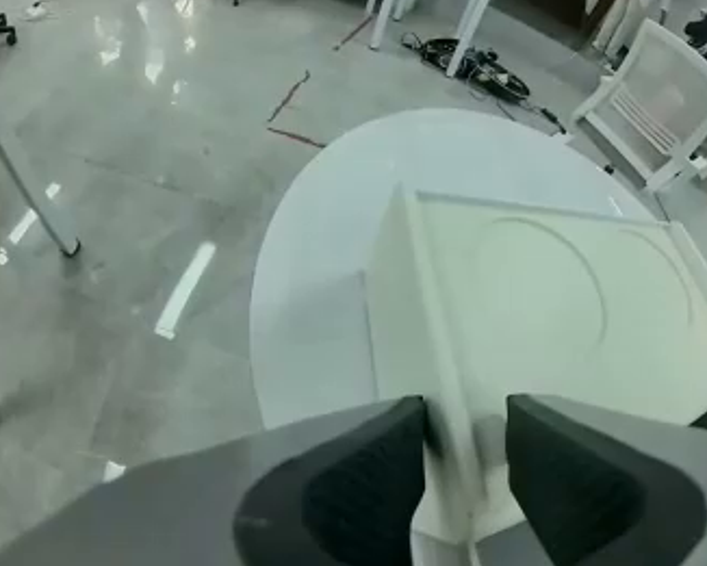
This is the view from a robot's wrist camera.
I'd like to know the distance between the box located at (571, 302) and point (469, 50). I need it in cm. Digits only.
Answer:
222.0
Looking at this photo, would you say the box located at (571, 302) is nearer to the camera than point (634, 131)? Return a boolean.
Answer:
true
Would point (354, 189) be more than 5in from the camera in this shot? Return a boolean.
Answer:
true
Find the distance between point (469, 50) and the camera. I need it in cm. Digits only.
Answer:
168.1
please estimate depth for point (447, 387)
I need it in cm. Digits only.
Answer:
10.5
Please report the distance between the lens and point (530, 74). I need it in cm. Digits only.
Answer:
208.8
